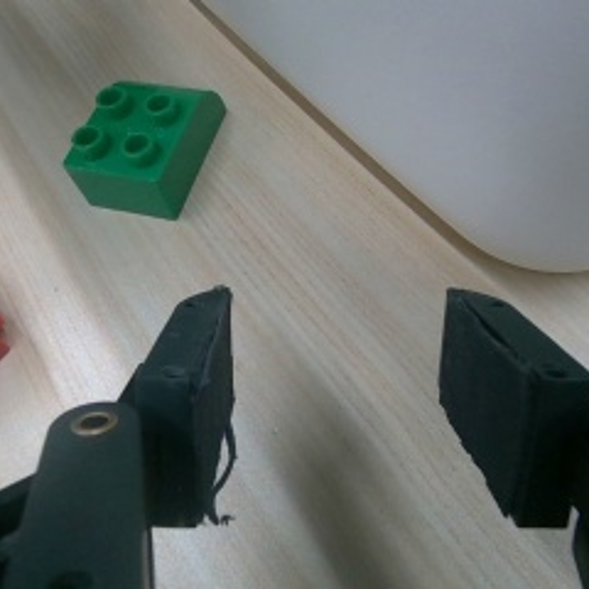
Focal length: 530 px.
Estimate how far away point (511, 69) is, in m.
0.091
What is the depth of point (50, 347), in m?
0.149
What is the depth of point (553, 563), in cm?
11.1
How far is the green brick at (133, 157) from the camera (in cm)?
15.9
